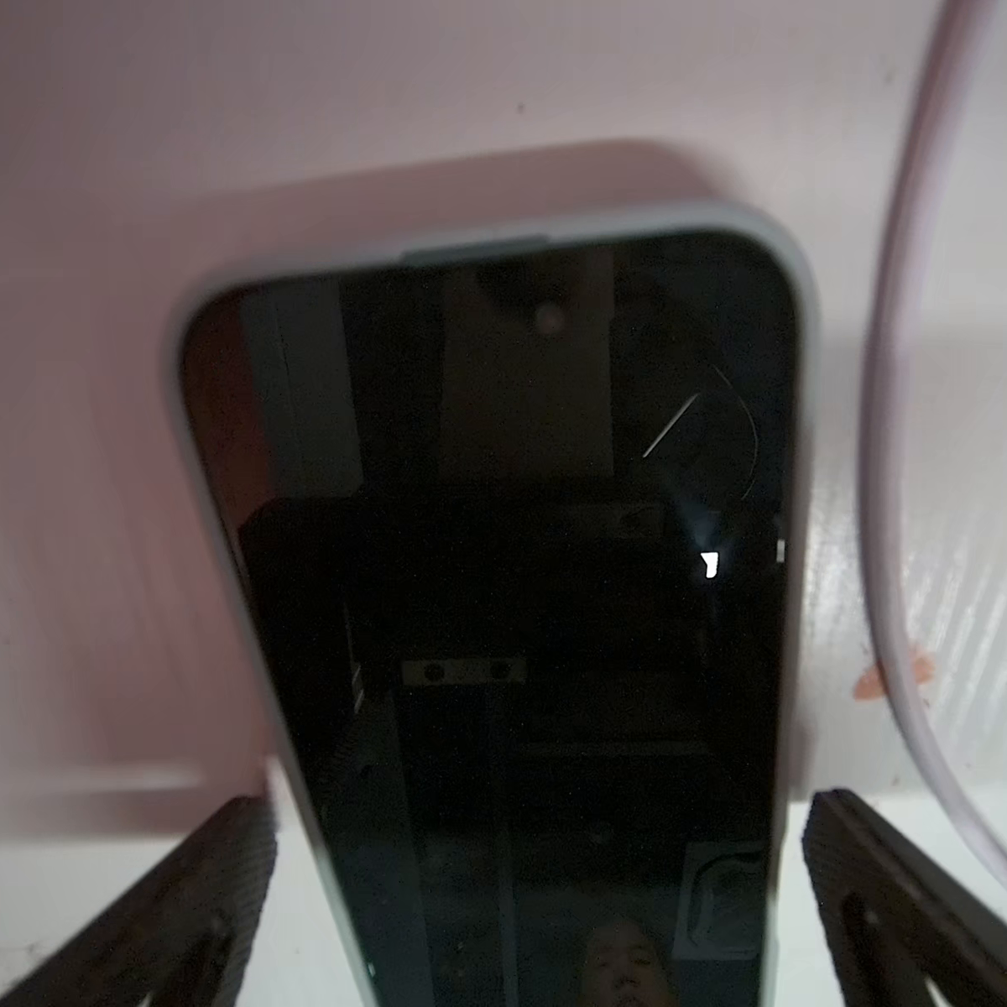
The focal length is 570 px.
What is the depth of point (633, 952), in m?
0.10
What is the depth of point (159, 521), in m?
0.08
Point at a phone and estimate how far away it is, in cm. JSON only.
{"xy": [538, 788], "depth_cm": 8.8}
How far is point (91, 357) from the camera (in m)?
0.07
